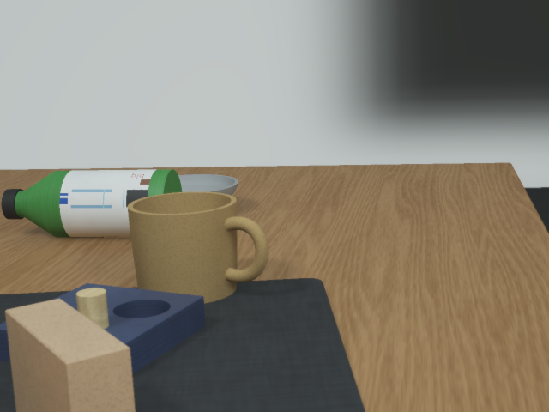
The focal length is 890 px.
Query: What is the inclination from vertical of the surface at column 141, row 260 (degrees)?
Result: 3 deg.
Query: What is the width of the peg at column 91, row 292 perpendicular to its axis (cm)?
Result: 1.8 centimeters.
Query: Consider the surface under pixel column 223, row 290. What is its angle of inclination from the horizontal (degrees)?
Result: 86 deg.
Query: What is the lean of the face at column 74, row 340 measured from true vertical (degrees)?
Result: 90 deg.
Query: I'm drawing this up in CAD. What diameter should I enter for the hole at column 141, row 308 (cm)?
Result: 3.8 centimeters.
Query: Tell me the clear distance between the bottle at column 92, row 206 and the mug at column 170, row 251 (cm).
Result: 11.0 centimeters.
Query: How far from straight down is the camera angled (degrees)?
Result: 78 deg.
